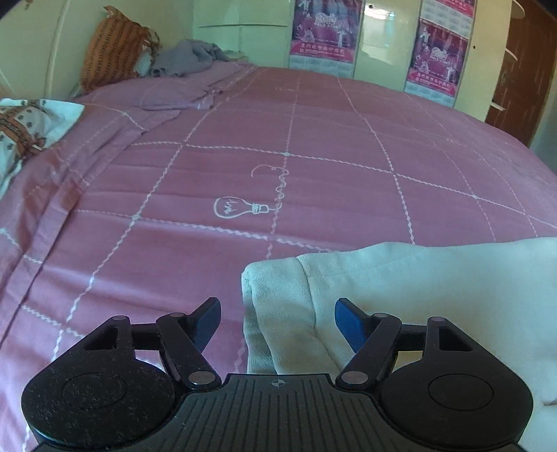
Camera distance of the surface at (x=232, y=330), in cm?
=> About 17.8 cm
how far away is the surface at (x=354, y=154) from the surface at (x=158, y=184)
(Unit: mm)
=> About 279 mm
